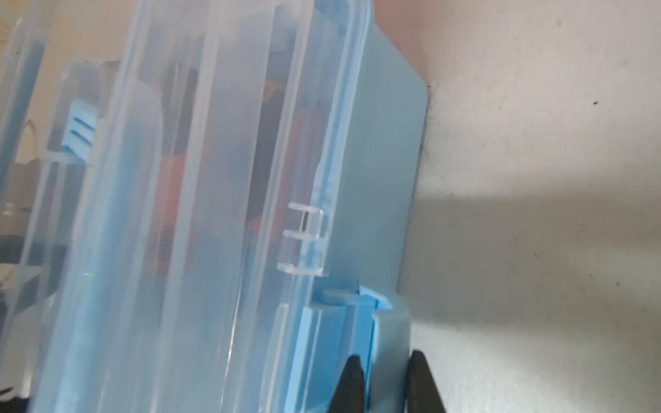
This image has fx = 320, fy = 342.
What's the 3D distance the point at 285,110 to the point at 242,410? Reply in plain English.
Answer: The straight-line distance between the point at 285,110 and the point at 242,410 is 90 millimeters.
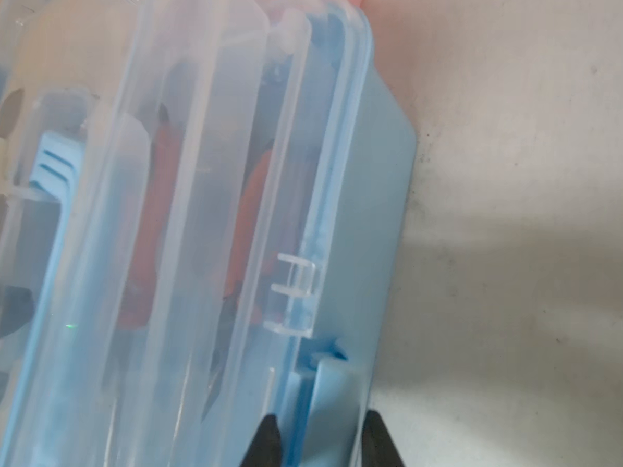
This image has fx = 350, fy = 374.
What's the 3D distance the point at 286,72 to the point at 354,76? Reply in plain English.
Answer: The straight-line distance between the point at 286,72 and the point at 354,76 is 21 millimeters.
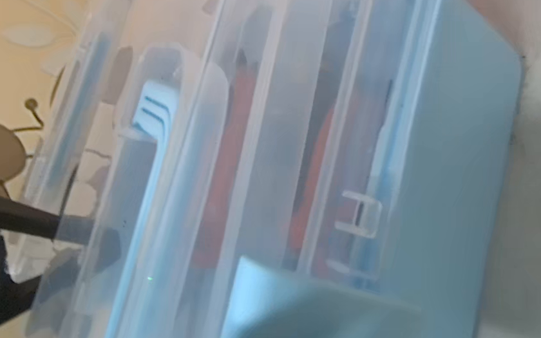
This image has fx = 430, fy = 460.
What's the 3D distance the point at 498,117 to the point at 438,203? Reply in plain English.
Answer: The straight-line distance between the point at 498,117 and the point at 438,203 is 42 millimeters.
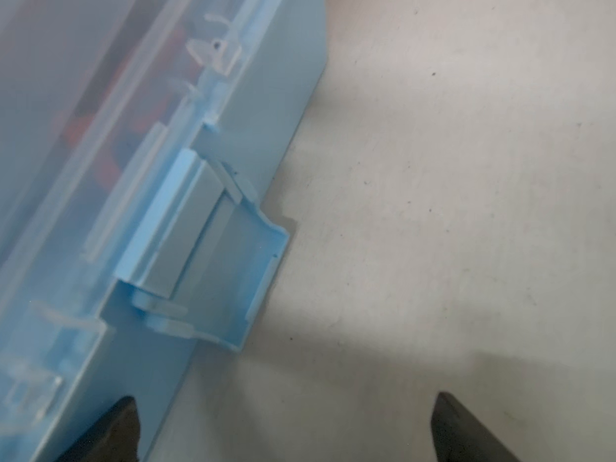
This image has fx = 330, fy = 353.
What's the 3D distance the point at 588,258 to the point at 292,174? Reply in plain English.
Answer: The straight-line distance between the point at 588,258 and the point at 292,174 is 118 millimeters.
